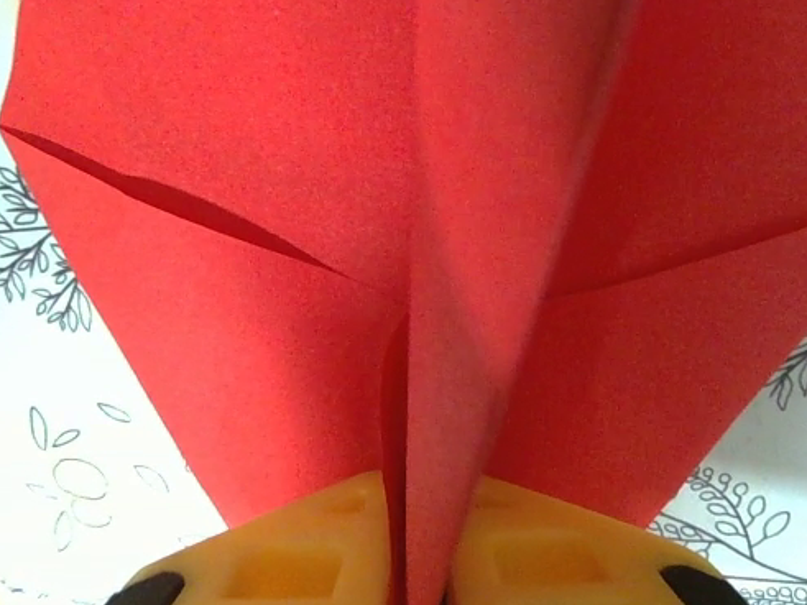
Horizontal and vertical move so the jaws point at the bright red creased paper sheet at <441, 170>? No need to be exact.
Answer: Right: 2 mm, then up: 50 mm
what depth is the bright red creased paper sheet at <441, 170> at
No need to be exact.
Answer: 72 mm
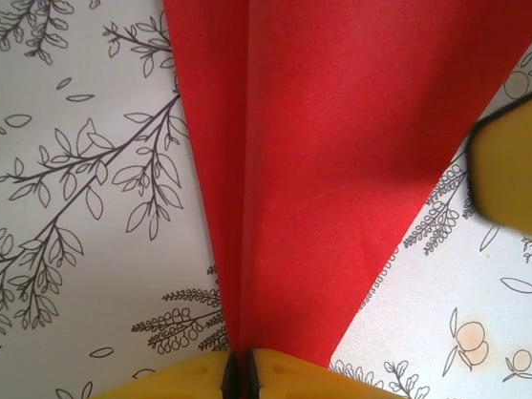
Horizontal and vertical move so the jaws point at the bright red creased paper sheet at <330, 110>? No need to be exact.
Answer: Right: 23 mm, then up: 58 mm
what depth is the bright red creased paper sheet at <330, 110> at
No need to be exact.
Answer: 94 mm
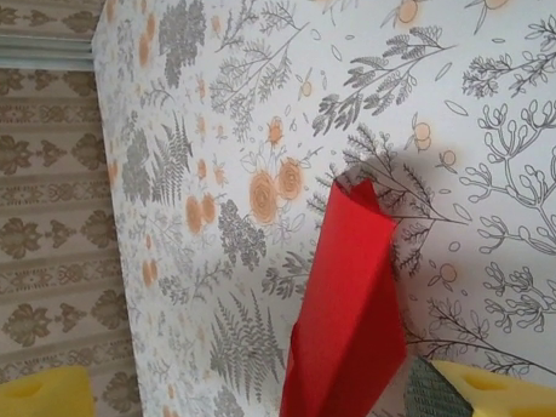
what depth is the red paper at <347, 350> at
No need to be exact.
Answer: 222 mm
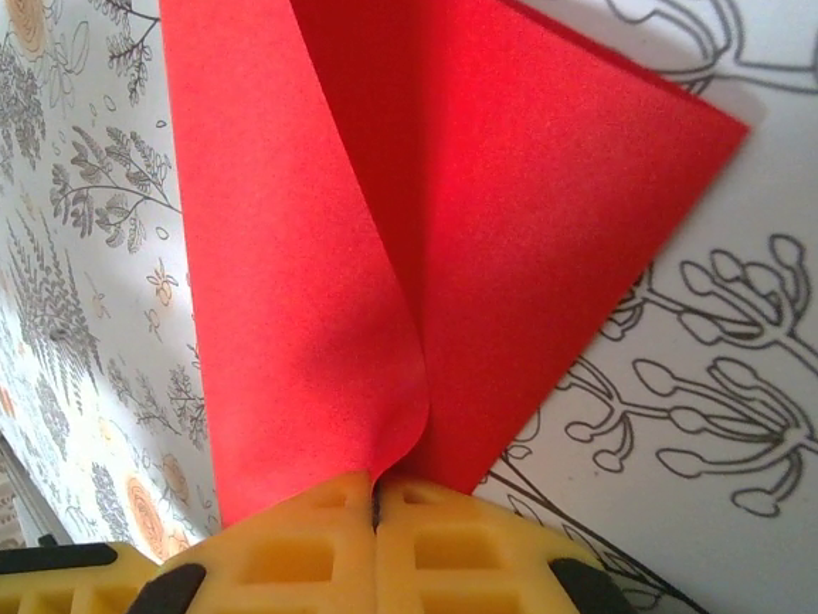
what depth is the bright red creased paper sheet at <430, 183> at
No need to be exact.
Answer: 68 mm
